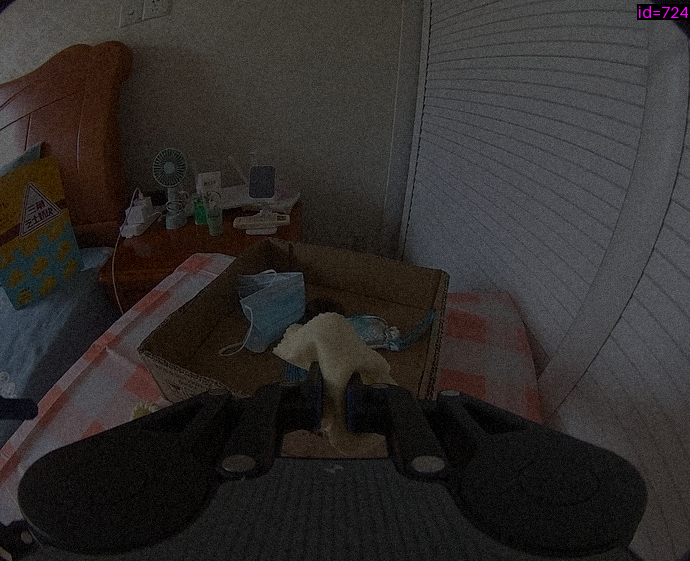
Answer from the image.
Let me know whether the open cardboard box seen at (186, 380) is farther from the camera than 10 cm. yes
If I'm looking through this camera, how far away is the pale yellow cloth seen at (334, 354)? By my estimate, the pale yellow cloth seen at (334, 354) is 13.7 cm from the camera.
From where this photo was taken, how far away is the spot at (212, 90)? By my estimate, the spot at (212, 90) is 73.6 cm from the camera.
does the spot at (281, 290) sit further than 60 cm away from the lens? no
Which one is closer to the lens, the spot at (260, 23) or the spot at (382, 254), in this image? Out of the spot at (260, 23) and the spot at (382, 254), closest to the camera is the spot at (260, 23).
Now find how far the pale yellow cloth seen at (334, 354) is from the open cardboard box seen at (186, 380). Taking depth into account, the open cardboard box seen at (186, 380) and the pale yellow cloth seen at (334, 354) are 16.6 cm apart.
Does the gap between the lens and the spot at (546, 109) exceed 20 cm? yes
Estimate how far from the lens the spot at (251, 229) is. Along the camera's viewing axis, the spot at (251, 229) is 72.6 cm out.
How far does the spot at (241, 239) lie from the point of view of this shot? From the lens, the spot at (241, 239) is about 70.9 cm away.
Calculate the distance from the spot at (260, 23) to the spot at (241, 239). In the real scene, the spot at (260, 23) and the spot at (241, 239) are separated by 62.9 cm, point to point.
